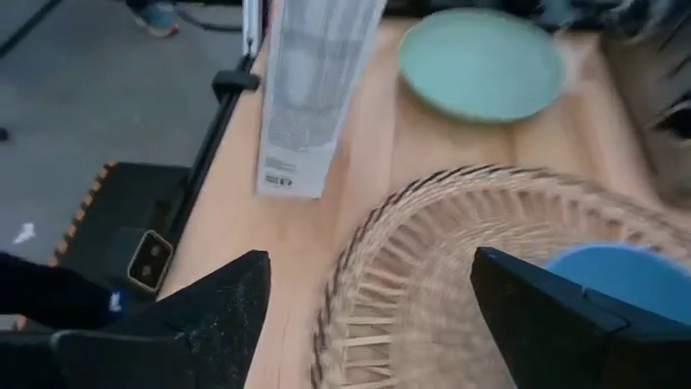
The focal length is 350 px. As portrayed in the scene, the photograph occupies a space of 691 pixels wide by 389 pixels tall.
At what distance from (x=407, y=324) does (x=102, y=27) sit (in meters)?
2.343

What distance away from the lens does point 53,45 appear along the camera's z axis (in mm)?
1808

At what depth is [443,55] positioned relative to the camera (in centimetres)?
45.9

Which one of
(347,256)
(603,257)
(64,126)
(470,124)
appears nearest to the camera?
(603,257)

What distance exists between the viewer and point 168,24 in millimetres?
1850

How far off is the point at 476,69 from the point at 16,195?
5.503 feet

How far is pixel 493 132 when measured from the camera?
0.402m

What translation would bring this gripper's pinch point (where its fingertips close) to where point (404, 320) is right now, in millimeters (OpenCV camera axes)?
(41, 84, 182)

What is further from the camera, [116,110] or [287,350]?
[116,110]

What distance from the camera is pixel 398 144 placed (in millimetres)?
394

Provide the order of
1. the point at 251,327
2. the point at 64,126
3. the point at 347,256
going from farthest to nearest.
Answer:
1. the point at 64,126
2. the point at 347,256
3. the point at 251,327

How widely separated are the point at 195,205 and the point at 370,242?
0.179 m

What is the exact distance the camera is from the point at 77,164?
1.401m

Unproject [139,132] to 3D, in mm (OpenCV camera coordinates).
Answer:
(-868, -275, 1489)

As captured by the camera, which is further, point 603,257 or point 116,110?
point 116,110

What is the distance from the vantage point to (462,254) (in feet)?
1.054

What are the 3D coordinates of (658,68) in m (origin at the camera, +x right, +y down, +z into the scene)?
(0.339, -0.138, 0.374)

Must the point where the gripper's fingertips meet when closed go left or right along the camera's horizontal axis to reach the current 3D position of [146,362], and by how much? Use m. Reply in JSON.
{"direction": "left", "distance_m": 0.038}

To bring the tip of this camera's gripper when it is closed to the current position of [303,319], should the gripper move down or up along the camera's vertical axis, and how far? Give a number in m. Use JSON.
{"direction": "down", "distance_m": 0.085}

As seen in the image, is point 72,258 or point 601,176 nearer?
point 601,176

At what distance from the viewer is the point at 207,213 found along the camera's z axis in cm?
34.7

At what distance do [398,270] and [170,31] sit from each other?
2.054 m

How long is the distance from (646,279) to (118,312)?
40.8 cm

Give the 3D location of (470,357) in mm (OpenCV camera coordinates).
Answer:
(101, 127, 276)

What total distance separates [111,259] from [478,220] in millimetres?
319

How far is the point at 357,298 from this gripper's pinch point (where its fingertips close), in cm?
20.4

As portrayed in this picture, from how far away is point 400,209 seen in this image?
0.347m
